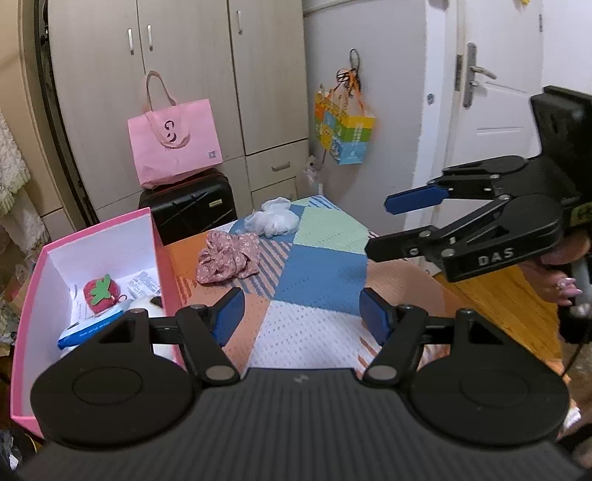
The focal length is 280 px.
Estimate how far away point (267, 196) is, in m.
1.382
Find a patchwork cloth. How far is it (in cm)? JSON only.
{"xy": [300, 321], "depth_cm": 33.7}
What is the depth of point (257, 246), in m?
0.443
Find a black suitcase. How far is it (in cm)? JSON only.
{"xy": [198, 204], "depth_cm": 92.7}
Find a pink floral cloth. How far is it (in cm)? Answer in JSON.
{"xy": [229, 256], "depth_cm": 38.0}
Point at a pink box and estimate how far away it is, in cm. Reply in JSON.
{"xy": [124, 246], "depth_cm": 36.9}
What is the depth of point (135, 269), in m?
0.397
